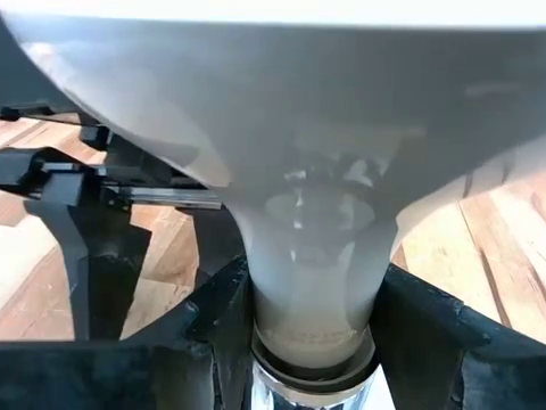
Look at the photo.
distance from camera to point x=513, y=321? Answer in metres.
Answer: Point x=513, y=321 sits about 0.199 m away.
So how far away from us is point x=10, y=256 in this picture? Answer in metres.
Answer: Roughly 0.213 m from the viewpoint.
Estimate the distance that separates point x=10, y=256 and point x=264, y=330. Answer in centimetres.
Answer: 19.5 cm or so.
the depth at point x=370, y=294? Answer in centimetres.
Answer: Depth: 8.2 cm.
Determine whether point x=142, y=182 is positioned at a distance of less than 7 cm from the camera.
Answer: no
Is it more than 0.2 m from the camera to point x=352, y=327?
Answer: no
